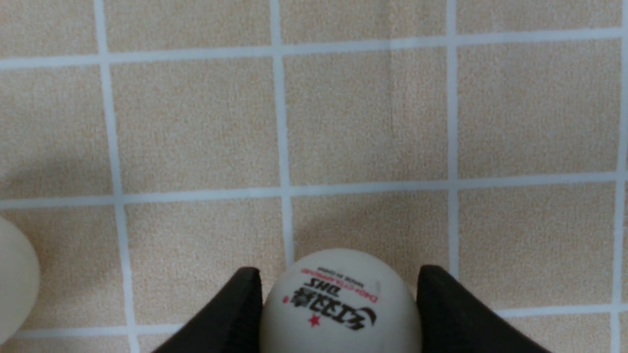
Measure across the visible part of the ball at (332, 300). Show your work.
Actual size: about 3.4 cm
Edges: (266, 300), (414, 300)
Size in pixels = 414 - 266 = 148 px
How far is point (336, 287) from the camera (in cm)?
9.4
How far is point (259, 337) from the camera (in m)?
0.106
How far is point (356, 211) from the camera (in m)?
0.127
